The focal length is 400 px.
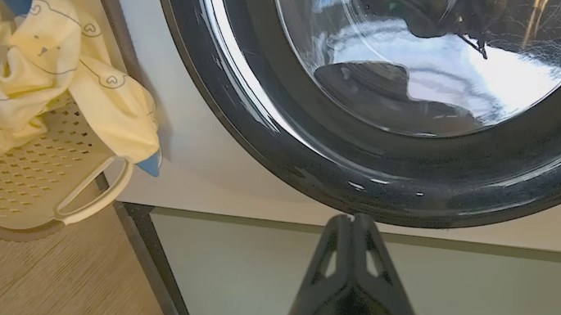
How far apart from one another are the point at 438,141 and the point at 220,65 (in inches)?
9.15

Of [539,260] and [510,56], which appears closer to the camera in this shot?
[510,56]

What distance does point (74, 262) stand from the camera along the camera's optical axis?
625 millimetres

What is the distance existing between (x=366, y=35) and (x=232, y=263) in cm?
40.6

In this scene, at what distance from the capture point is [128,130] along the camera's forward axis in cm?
46.2

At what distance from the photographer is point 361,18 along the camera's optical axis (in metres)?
0.383

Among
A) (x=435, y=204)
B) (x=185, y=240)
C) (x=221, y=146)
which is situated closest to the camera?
(x=435, y=204)

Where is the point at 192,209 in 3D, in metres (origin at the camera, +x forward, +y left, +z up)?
(0.597, 0.123, -0.076)

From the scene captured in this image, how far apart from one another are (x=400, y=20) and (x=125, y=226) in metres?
0.556

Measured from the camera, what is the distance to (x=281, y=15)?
1.309 ft

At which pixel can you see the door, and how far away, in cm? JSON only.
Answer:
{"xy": [452, 46], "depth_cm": 36.2}

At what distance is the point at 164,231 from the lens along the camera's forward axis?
0.648m

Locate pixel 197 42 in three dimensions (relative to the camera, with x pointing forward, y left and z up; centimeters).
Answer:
(40.7, 7.8, 11.0)

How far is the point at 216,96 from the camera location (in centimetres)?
42.4

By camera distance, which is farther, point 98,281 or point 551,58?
point 98,281

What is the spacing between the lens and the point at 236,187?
54.1 cm

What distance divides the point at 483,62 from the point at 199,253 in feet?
1.618

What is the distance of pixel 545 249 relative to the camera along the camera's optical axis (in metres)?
0.415
